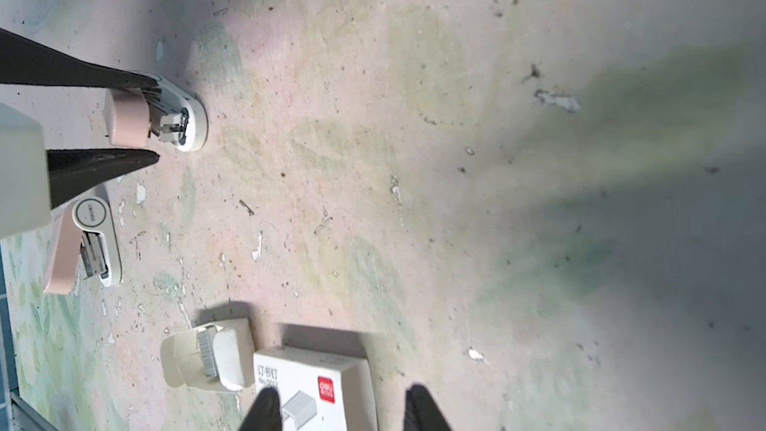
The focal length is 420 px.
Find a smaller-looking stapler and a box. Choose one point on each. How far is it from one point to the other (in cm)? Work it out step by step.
Smaller-looking stapler: at (84, 245), depth ≈ 32.0 cm
Box: at (204, 354), depth ≈ 23.3 cm
Offset across the image ≈ 12.6 cm
Depth offset = 32.0 − 23.3 = 8.7 cm
Straight-line distance = √(offset across the image² + depth offset²) = √(12.6² + 8.7²) = 15.3 cm
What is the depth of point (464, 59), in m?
0.131
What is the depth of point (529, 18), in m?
0.118
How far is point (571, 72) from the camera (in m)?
0.112
